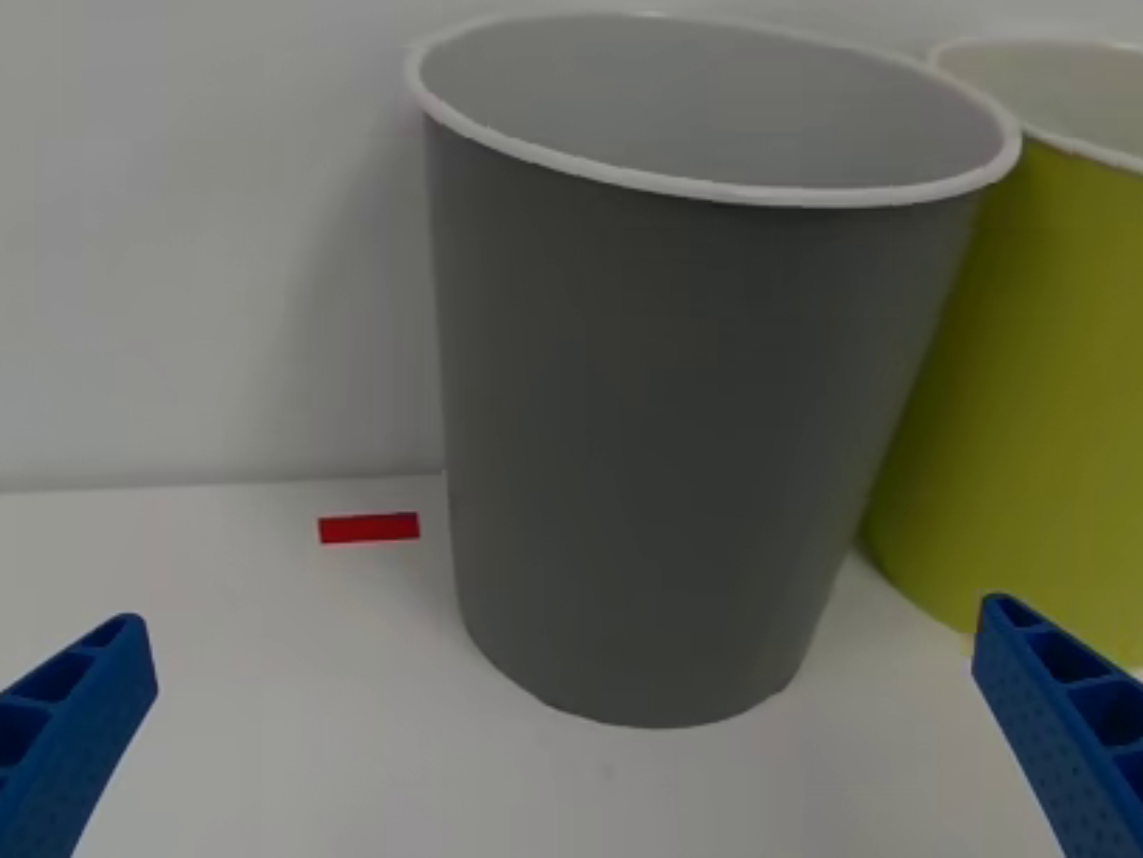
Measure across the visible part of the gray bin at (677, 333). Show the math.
Real size ≈ 28.3 cm
Opposite edges: (713, 23), (713, 718)
Size in the image = 718 - 23 = 695 px
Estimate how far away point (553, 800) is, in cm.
39.2
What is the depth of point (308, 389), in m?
0.515
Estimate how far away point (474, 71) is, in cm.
42.2
